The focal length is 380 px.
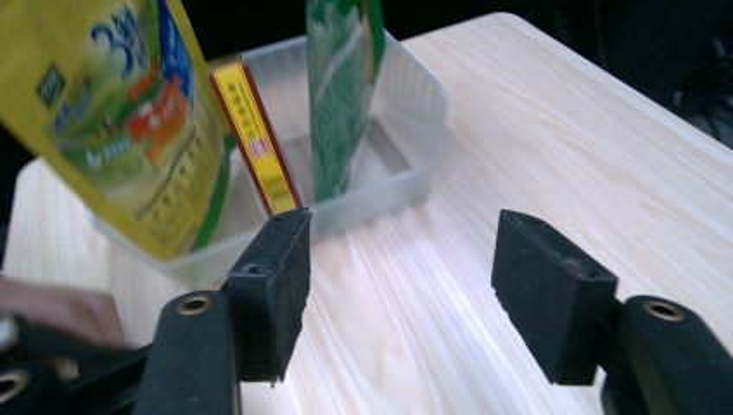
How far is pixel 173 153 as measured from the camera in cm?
23.1

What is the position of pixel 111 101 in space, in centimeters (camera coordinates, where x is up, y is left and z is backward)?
(5.4, 12.7, -18.7)

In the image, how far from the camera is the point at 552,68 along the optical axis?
0.419 meters

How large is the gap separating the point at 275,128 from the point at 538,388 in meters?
0.295

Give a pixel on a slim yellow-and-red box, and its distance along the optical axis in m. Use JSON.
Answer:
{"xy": [254, 139], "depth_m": 0.232}

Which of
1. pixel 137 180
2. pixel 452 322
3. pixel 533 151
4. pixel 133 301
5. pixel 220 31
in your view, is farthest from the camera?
pixel 220 31

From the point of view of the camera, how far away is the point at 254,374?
74mm

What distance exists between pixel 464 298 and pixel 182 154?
0.211 m

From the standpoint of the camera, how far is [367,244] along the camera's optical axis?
0.966ft

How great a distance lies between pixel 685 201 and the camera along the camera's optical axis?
297 millimetres

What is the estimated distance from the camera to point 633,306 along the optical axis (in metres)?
0.064

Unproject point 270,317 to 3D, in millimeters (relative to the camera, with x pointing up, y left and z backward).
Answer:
(-20, 18, -70)

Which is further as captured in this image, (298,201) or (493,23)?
(493,23)

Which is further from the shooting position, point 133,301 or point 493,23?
point 493,23

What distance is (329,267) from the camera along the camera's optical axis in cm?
28.5

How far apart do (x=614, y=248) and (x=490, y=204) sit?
3.71 inches

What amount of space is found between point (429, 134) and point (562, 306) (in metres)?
0.239

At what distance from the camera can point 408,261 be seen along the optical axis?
0.927 feet
